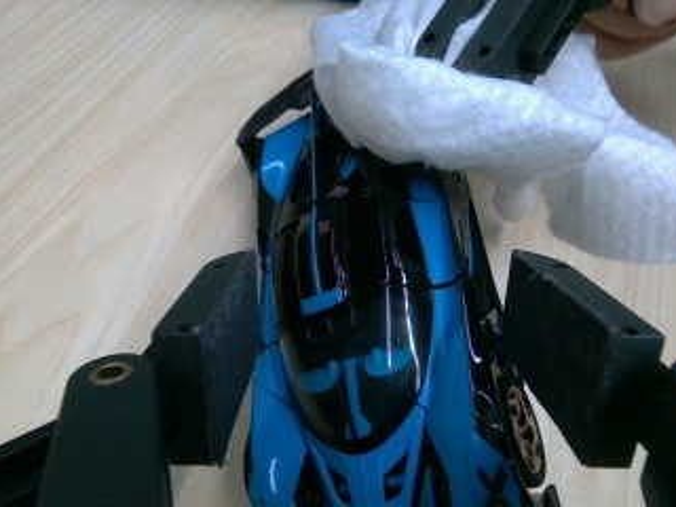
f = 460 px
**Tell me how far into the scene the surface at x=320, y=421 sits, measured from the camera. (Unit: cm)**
9.1cm

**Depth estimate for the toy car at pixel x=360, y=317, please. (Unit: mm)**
92mm

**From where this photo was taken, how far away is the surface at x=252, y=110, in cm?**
20.5cm

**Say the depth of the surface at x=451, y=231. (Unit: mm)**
99mm

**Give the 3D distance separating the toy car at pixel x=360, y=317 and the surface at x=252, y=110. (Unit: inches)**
5.6in

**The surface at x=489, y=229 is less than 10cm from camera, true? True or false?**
False

